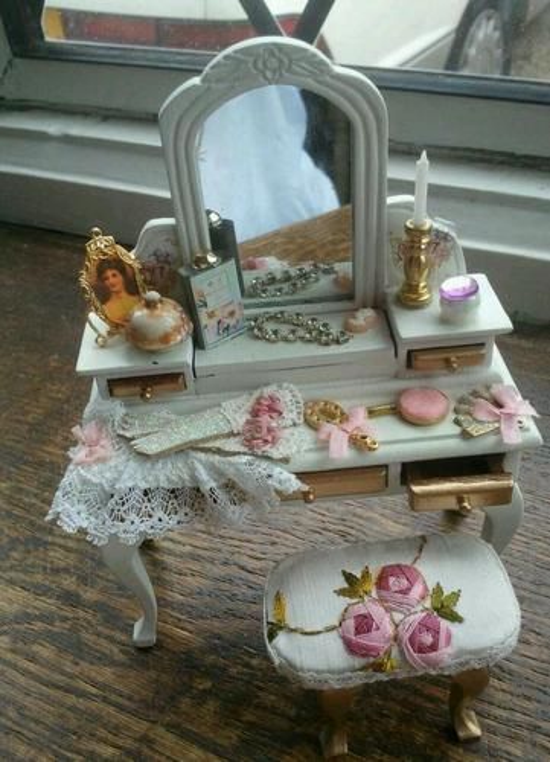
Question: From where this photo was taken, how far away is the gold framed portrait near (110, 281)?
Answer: 10.9 inches

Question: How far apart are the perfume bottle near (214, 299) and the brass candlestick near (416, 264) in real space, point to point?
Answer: 1.8 inches

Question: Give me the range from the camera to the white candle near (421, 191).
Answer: 10.5 inches

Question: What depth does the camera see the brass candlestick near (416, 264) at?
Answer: 10.9 inches

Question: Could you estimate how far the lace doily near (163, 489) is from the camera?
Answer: 10.8 inches

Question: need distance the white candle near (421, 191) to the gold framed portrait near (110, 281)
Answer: 2.8 inches

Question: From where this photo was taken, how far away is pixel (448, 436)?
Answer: 10.7 inches

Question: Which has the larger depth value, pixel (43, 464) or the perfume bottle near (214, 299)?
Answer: pixel (43, 464)

